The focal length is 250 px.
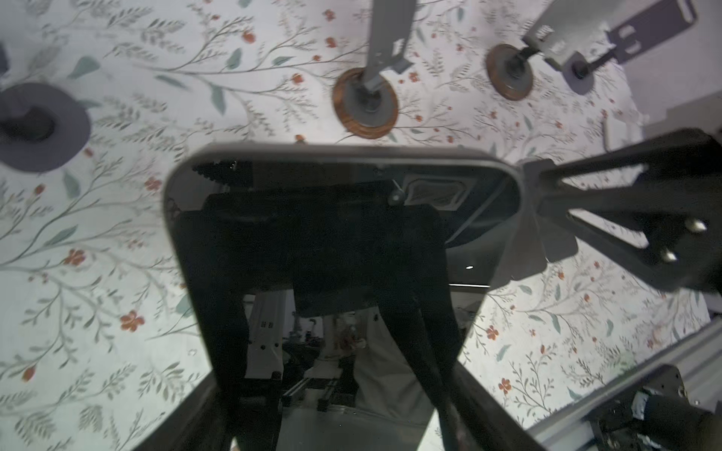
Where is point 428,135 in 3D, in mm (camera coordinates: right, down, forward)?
(126, -117, 360)

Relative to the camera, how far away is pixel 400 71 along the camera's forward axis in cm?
28.7

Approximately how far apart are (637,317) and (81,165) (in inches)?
30.69

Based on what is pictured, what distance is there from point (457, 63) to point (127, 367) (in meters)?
0.547

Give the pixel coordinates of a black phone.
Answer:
(343,218)

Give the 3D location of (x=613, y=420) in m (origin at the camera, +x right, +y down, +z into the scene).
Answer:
(0.380, 0.256, 0.350)

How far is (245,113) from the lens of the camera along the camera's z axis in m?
0.297

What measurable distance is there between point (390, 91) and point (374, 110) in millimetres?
43

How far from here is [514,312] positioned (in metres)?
0.351

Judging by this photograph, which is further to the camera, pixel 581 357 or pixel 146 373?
pixel 581 357

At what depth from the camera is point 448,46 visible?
39.6cm

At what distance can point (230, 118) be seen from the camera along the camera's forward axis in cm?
29.1

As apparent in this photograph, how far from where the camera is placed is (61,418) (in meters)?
0.215

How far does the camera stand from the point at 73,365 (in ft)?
0.729

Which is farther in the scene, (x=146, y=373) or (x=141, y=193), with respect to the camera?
(x=141, y=193)

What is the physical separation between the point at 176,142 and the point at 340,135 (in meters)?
0.184

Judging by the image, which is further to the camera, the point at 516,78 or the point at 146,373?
the point at 516,78

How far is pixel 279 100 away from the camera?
31.0 centimetres
